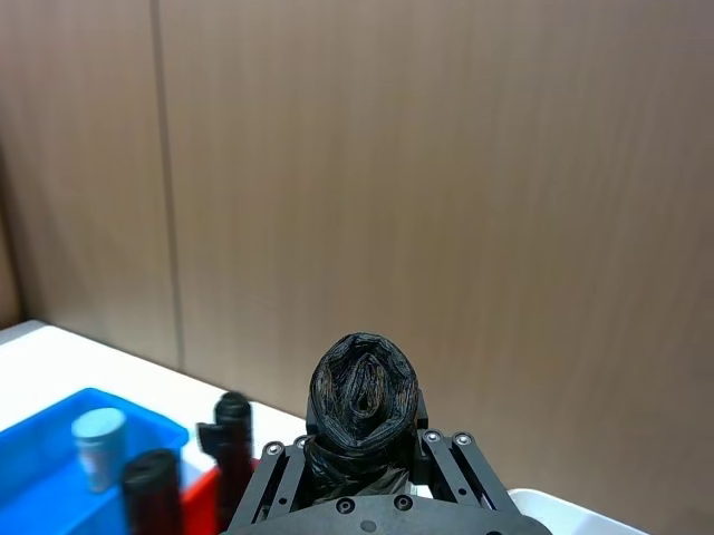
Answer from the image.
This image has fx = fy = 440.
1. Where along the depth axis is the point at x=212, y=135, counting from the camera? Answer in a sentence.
I'd estimate 55.7 cm.
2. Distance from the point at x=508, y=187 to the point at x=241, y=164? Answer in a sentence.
That's roughly 32.3 cm.
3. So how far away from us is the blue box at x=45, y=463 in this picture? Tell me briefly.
About 50.3 cm from the camera.
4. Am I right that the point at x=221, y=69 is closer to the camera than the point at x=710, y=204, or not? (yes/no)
no
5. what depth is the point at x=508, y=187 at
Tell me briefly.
42.2 cm from the camera.
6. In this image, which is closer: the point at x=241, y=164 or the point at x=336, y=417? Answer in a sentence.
The point at x=336, y=417 is closest.
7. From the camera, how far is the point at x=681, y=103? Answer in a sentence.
The camera is 34.3 cm from the point at x=681, y=103.
